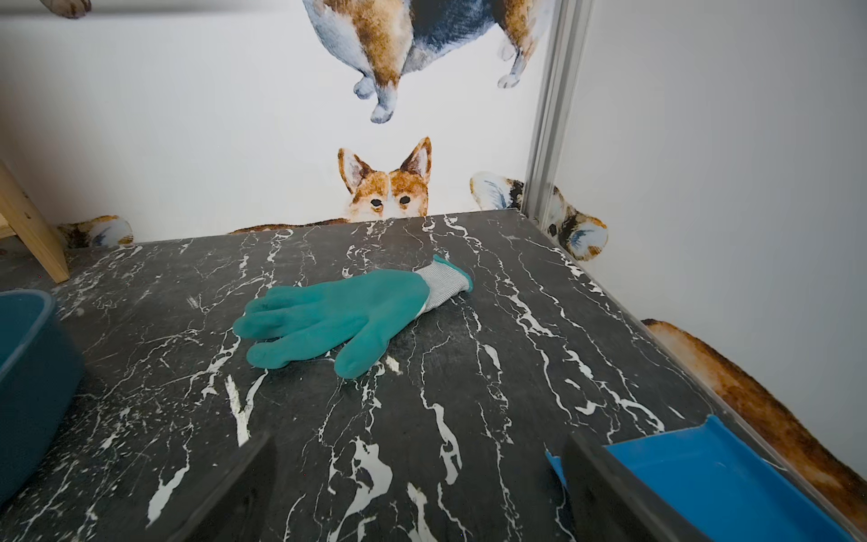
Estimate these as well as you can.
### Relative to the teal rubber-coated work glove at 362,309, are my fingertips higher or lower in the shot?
lower

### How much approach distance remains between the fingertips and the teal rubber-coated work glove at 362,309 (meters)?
0.181 meters

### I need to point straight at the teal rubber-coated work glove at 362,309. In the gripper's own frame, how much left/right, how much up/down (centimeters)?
left by 5.7 centimeters, then down by 6.9 centimeters

